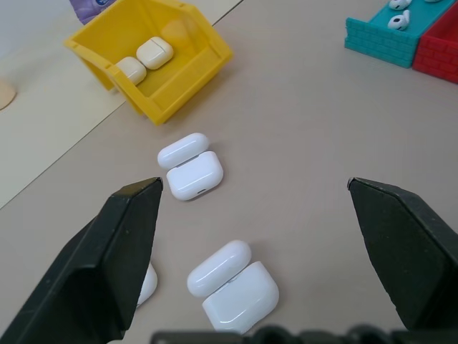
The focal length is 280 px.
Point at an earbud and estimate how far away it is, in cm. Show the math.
Pixel: (399, 21)
Edges: (390, 20), (408, 20)
Size in pixels = 408 - 390 = 18 px
Actual size ≈ 1.7 cm
Depth = focal length * actual size / size in pixels = 280 * 1.7 / 18 = 26.4 cm
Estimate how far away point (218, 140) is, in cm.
27.6
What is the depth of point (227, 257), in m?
0.19
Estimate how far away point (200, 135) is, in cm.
24.7
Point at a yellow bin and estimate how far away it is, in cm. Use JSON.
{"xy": [169, 82], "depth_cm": 27.8}
